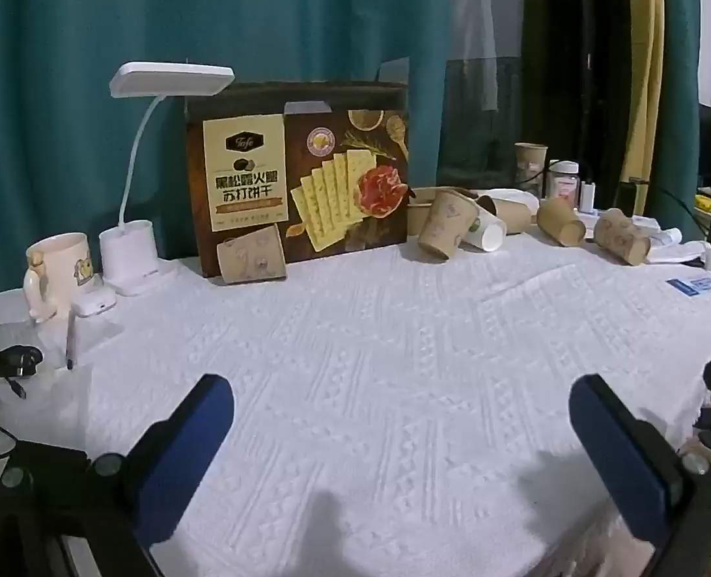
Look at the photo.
how far away is the white desk lamp at (135, 235) from the camera in this shot 50.7 cm
Are the camera and the spot at pixel (489, 483) separated by more than 30 cm? no
farther from camera: the white-clothed table at (379, 352) or the cracker box at (301, 183)? the cracker box
So is the mug at (56, 274) further from the camera than 20 cm, would you say? yes
